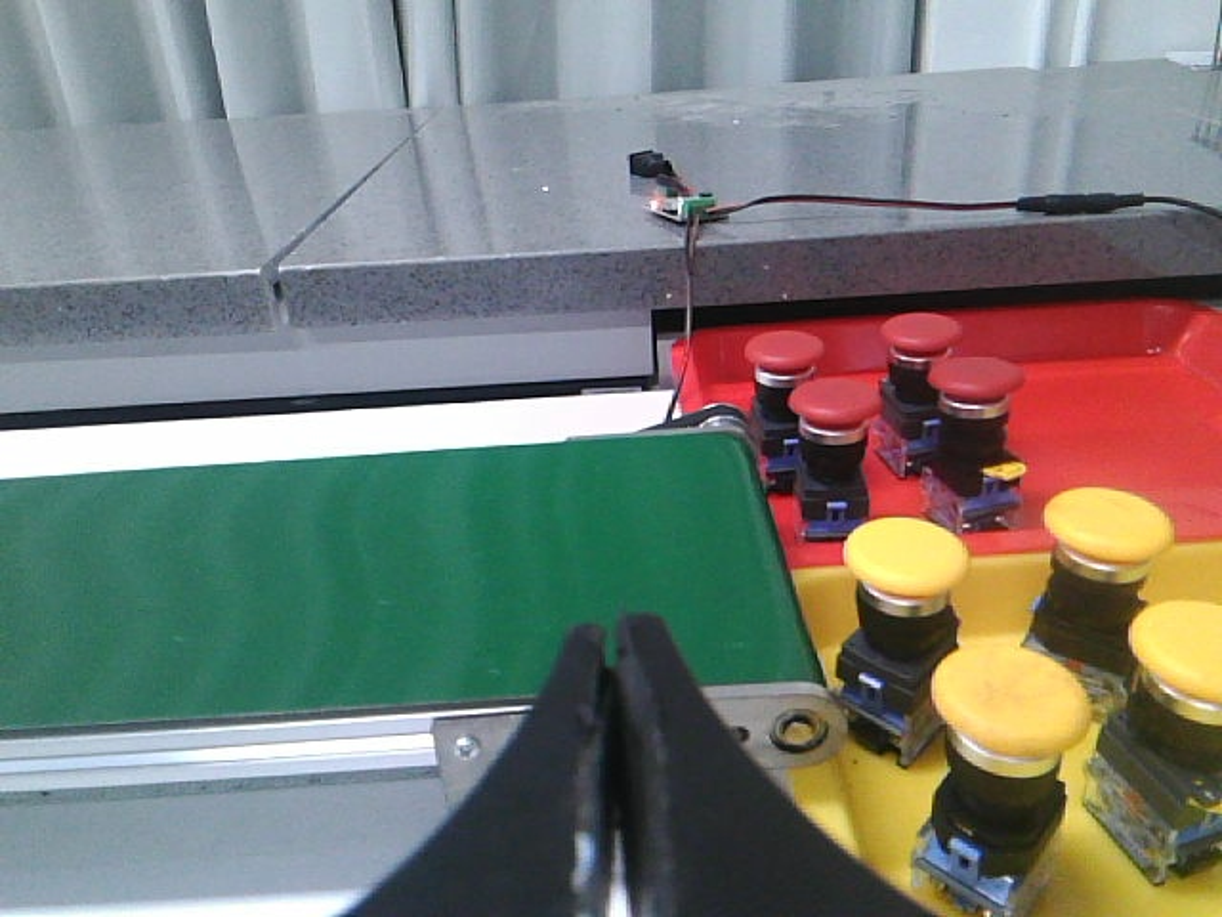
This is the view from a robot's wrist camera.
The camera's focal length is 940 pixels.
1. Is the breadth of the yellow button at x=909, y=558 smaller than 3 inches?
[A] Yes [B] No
[A] Yes
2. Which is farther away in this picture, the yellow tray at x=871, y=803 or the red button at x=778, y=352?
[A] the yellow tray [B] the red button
[B] the red button
